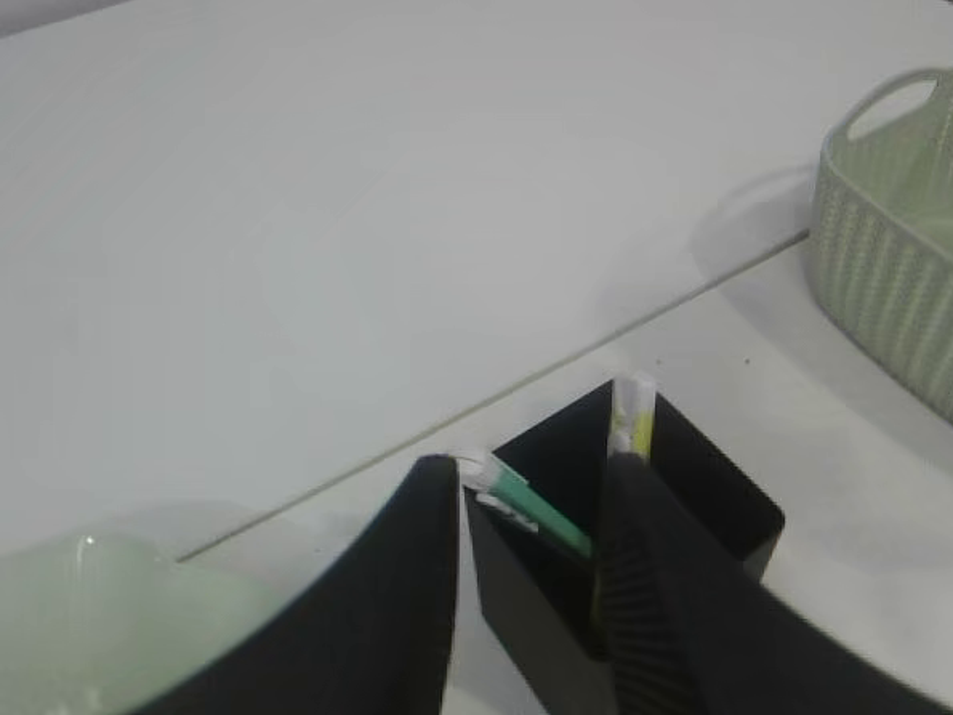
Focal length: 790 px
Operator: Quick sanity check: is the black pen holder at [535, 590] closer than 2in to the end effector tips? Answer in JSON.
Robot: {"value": false}
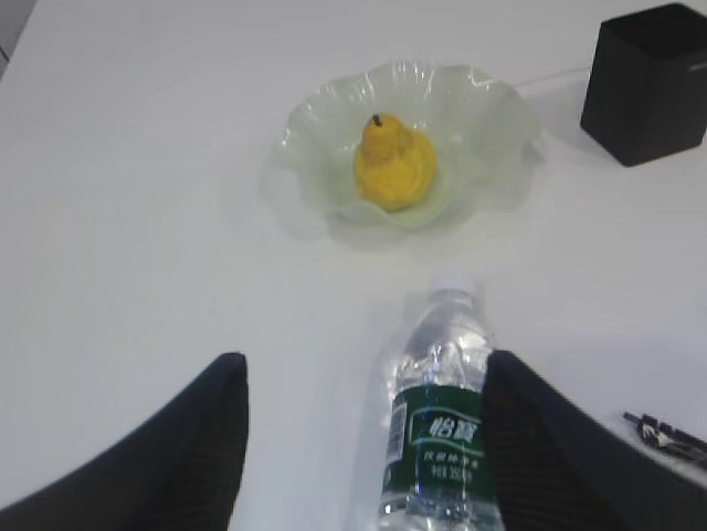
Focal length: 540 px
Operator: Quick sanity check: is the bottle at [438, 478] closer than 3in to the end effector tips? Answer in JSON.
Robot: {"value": false}
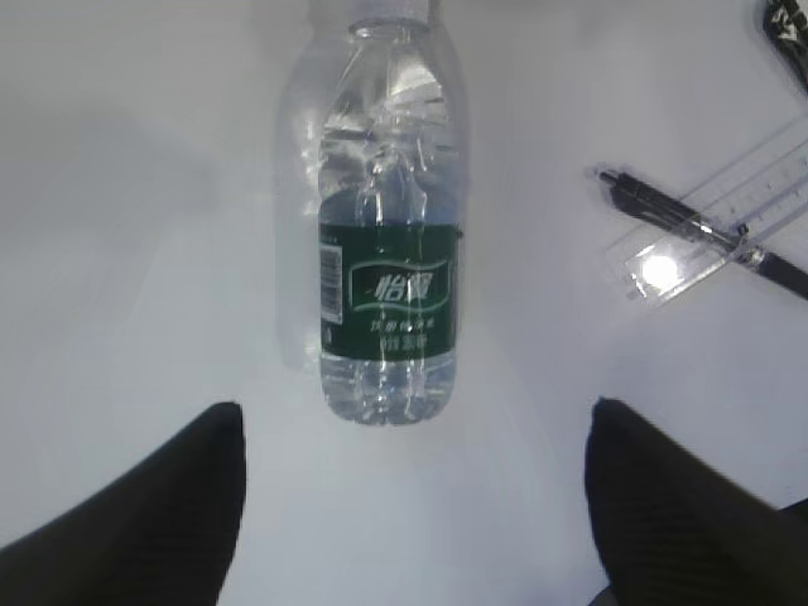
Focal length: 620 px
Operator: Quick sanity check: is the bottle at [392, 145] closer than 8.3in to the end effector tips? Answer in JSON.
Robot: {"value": true}
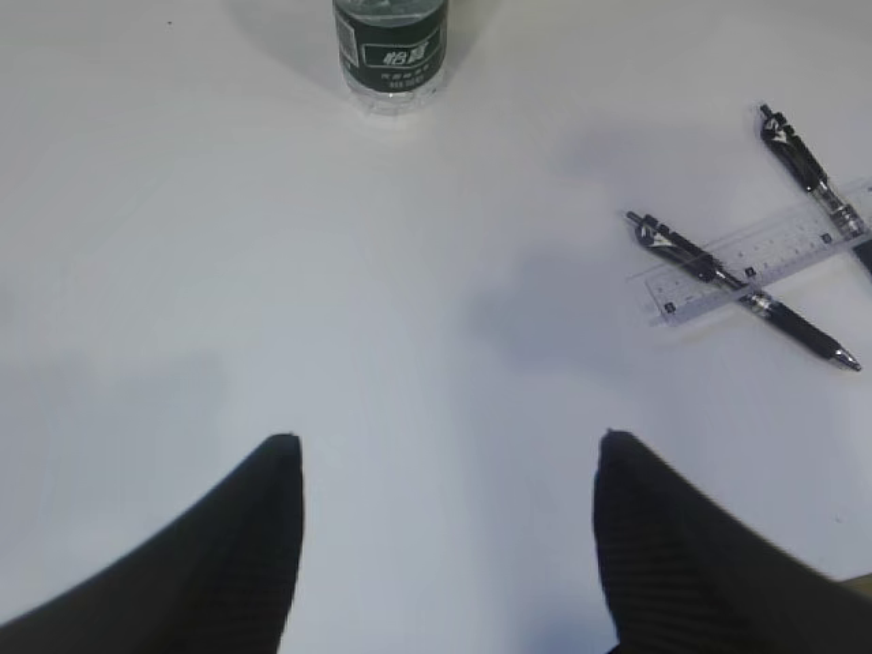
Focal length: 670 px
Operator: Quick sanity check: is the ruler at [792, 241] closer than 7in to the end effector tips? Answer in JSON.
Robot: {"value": false}
